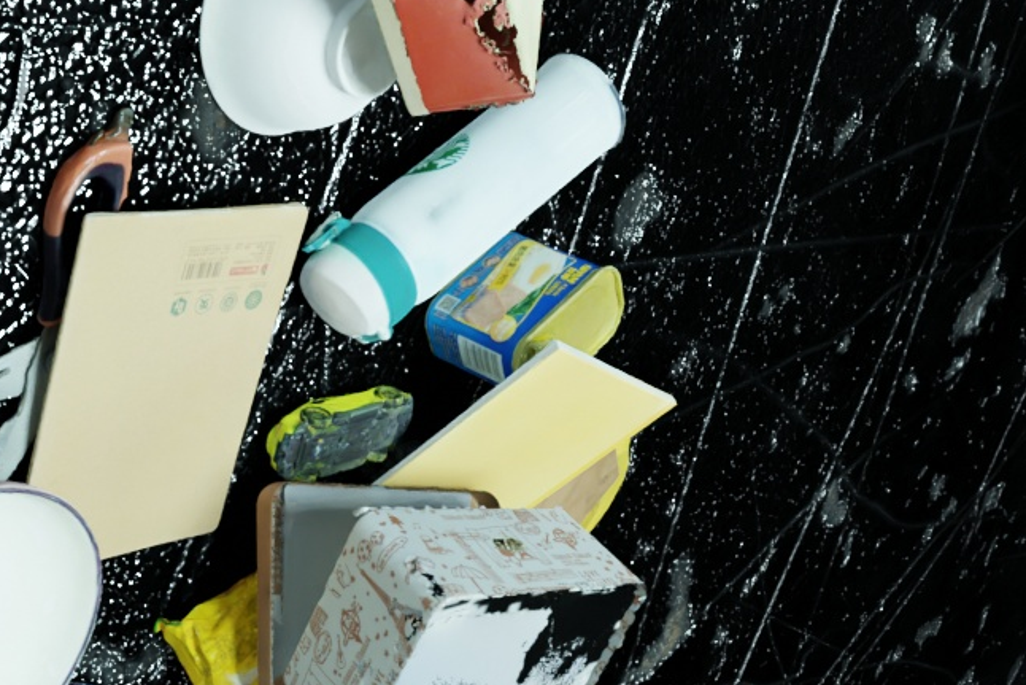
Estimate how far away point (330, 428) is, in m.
0.869
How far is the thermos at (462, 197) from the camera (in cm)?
85.4
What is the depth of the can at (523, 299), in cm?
93.1
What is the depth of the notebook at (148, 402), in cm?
76.6
